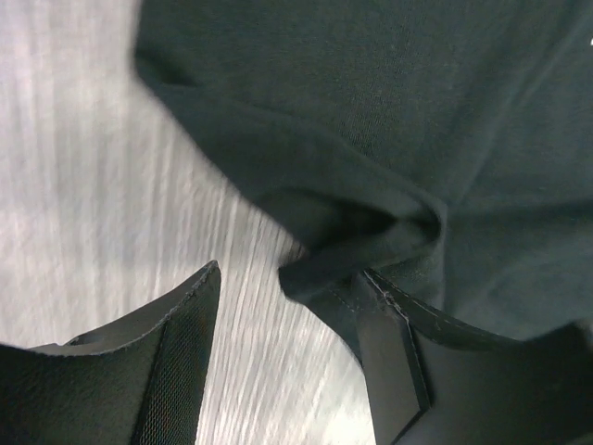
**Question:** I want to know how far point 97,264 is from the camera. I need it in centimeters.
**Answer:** 15.3

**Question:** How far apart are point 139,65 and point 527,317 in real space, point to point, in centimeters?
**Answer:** 21.2

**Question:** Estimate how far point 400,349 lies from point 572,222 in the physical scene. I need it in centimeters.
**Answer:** 12.2

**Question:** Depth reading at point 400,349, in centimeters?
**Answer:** 8.5

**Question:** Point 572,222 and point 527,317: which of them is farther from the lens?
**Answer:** point 527,317

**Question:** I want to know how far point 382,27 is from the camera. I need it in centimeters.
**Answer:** 11.7

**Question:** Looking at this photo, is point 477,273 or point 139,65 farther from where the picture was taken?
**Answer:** point 477,273

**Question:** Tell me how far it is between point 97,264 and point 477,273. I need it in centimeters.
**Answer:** 16.9

